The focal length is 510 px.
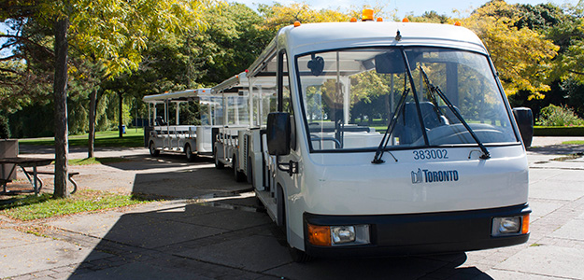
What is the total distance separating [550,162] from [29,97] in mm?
17276

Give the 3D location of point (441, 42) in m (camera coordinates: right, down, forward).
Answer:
(1.46, -0.95, 5.00)

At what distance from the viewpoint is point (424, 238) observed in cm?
424

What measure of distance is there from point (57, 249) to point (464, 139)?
492 cm

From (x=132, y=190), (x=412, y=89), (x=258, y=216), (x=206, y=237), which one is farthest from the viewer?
(x=132, y=190)

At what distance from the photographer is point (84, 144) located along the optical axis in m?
33.4

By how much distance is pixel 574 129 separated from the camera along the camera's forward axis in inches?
1157

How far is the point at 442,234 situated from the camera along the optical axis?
4258 millimetres

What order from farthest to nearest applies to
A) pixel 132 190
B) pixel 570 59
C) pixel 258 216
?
1. pixel 570 59
2. pixel 132 190
3. pixel 258 216

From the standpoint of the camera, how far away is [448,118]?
4707 millimetres

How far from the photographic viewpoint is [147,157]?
2184cm

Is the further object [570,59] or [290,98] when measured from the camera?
[570,59]

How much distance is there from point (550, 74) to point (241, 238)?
21311 mm

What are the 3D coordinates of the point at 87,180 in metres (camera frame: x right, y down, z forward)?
(-5.32, 1.06, 13.34)

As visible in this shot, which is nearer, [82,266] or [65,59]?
[82,266]

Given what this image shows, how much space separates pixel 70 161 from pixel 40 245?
44.7 ft

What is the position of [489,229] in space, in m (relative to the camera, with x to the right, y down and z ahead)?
(1.67, 0.75, 4.34)

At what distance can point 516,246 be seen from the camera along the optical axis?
5.85 metres

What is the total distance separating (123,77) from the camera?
23.3 meters

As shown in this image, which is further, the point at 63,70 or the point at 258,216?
the point at 63,70

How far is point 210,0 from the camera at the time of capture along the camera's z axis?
11.3 metres

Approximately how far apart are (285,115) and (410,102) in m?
1.16

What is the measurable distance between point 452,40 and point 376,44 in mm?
814
